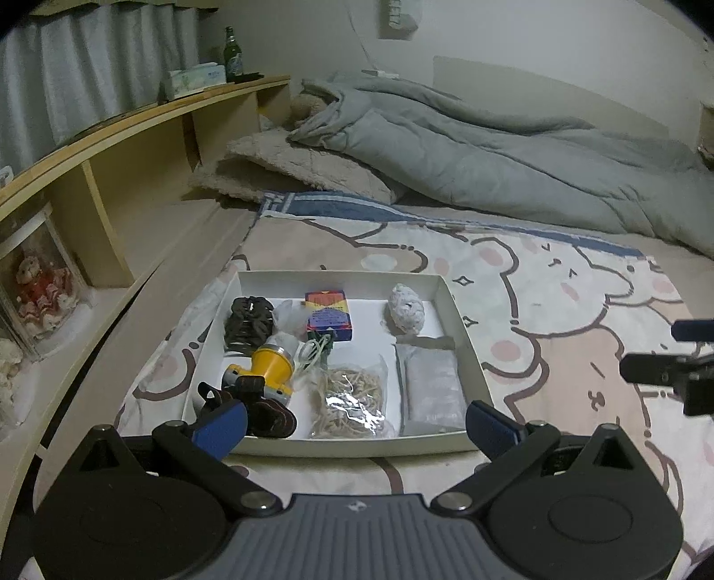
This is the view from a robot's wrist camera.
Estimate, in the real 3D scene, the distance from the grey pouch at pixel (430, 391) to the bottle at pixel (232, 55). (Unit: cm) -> 131.6
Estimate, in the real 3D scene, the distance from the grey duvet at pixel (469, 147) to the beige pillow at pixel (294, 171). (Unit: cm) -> 48.3
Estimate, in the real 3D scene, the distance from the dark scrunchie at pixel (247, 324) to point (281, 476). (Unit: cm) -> 19.4
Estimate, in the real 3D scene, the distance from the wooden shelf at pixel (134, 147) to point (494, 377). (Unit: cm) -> 99.8
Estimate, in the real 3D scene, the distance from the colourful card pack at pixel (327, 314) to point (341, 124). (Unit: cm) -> 47.5
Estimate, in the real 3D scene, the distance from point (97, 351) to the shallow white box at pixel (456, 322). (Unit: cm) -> 56.9
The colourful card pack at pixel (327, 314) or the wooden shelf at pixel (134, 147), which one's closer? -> colourful card pack
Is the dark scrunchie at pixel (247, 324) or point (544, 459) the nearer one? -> point (544, 459)
